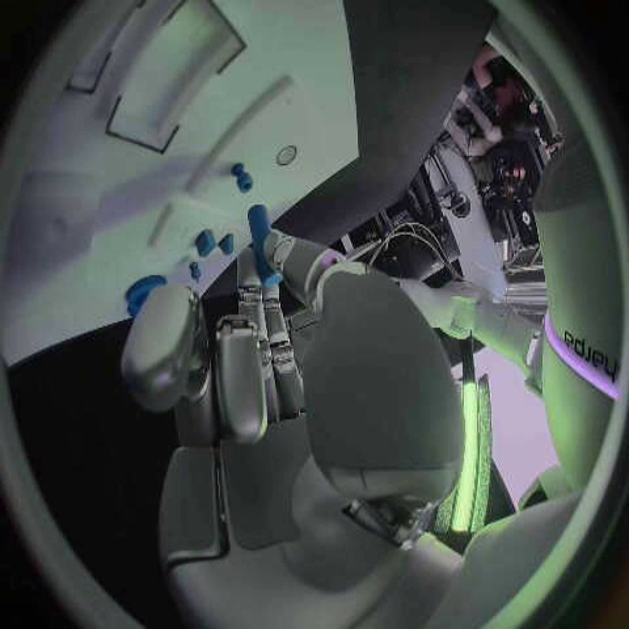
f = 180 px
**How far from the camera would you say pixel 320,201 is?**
294mm.

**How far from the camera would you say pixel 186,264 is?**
207mm.

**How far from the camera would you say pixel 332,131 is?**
150mm.

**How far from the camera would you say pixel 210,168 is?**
112mm.

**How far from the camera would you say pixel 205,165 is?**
109mm.

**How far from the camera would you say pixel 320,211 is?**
334mm.

